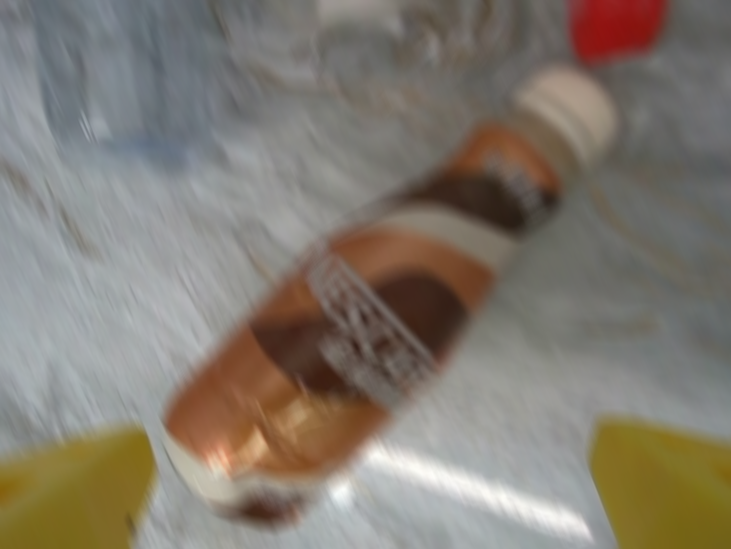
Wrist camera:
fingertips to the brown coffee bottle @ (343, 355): left 1 cm; up 0 cm; forward 3 cm
